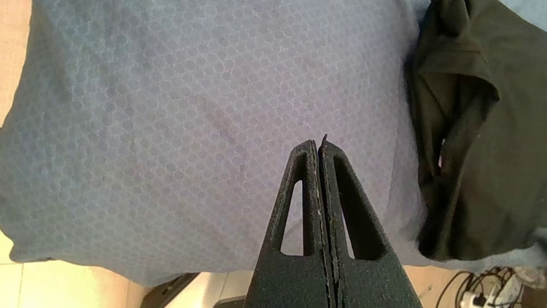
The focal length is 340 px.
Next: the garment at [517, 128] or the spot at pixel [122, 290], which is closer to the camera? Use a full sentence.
Of the garment at [517, 128] and the spot at pixel [122, 290], the lower depth value goes to the garment at [517, 128].
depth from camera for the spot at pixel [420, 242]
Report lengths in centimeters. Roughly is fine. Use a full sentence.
The distance between the lens and the spot at pixel [420, 242] is 33 centimeters.
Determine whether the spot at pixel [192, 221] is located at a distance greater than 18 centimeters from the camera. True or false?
True.
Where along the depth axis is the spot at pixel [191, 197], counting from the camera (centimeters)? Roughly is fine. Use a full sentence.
In this image, the depth of the spot at pixel [191, 197] is roughly 25 centimeters.
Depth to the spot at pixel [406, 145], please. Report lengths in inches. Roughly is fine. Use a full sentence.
The spot at pixel [406, 145] is at a depth of 12 inches.
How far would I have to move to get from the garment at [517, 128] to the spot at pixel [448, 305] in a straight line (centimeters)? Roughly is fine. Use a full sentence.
Measured in 3D, the distance from the garment at [517, 128] to the spot at pixel [448, 305] is 103 centimeters.
